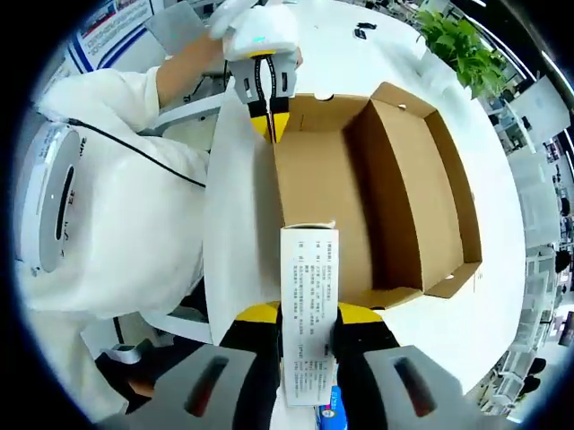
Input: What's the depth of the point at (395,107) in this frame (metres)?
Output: 0.254 metres
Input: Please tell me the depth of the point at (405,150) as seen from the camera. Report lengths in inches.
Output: 9.1 inches
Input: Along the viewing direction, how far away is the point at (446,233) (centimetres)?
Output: 22.9 centimetres
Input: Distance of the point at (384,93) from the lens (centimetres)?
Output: 22.8 centimetres
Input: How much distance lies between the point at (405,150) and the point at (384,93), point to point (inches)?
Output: 3.9 inches
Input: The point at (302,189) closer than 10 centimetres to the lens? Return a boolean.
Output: false
